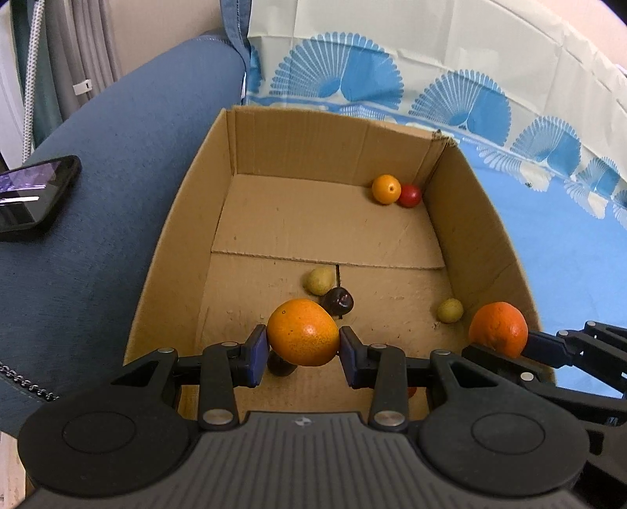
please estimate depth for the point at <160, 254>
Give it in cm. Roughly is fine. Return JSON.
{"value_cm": 18}

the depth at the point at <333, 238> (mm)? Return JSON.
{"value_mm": 331}

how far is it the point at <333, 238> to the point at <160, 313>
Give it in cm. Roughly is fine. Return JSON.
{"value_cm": 21}

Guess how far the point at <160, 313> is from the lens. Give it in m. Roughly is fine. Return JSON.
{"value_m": 0.18}

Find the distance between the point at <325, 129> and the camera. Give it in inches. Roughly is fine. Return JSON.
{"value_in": 13}

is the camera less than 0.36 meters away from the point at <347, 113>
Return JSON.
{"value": false}

